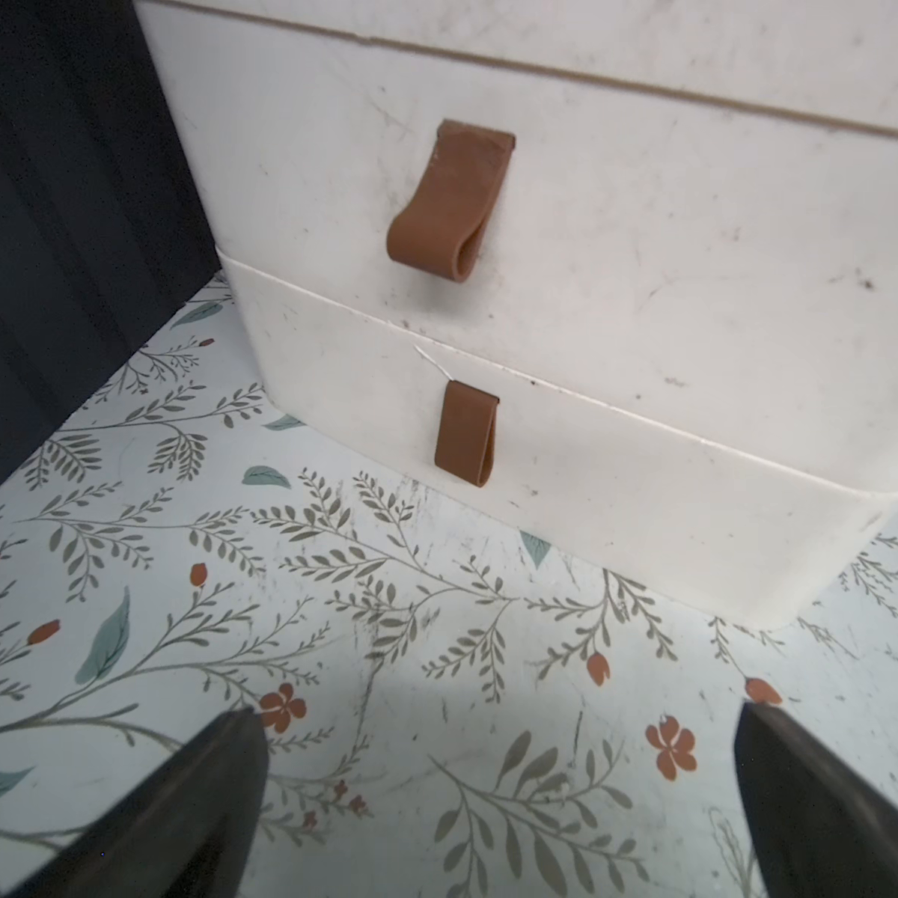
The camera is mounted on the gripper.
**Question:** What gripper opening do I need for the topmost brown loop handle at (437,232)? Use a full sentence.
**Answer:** A grasp on the topmost brown loop handle at (437,232) requires a jaw opening of about 2.0 cm.

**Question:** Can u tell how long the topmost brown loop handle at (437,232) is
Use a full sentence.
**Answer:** End to end, the topmost brown loop handle at (437,232) spans about 3.6 cm.

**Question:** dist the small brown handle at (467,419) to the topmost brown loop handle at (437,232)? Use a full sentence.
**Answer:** The segment joining the small brown handle at (467,419) and the topmost brown loop handle at (437,232) has a length of 7.3 cm.

